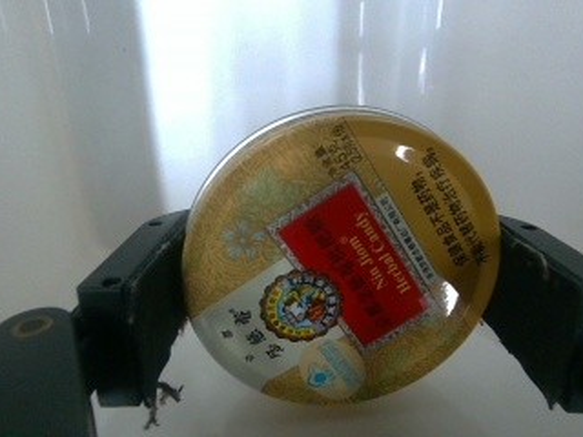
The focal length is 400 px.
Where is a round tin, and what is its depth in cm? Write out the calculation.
Pixel: (341, 252)
Endpoints: (184, 255), (498, 255)
Size in the image = 498 − 184 = 314 px
Actual size ≈ 6.7 cm
Depth = focal length × actual size / size in the image = 400 × 6.7 / 314 = 8.5 cm
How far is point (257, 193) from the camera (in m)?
0.08
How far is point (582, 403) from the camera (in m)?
0.07
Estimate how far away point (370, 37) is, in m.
0.16
